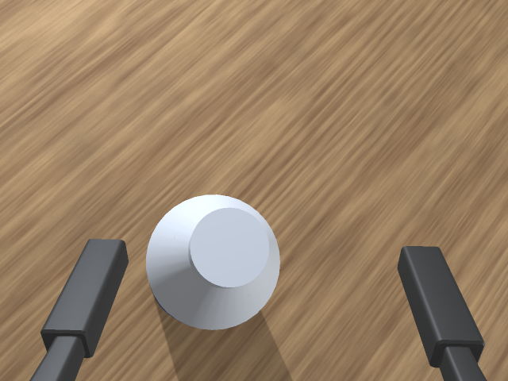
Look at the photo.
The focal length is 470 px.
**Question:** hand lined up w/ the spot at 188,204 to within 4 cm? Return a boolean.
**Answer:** false

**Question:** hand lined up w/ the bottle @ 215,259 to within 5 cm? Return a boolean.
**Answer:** true

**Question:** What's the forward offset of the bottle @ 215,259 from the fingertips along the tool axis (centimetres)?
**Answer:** 3.7 cm

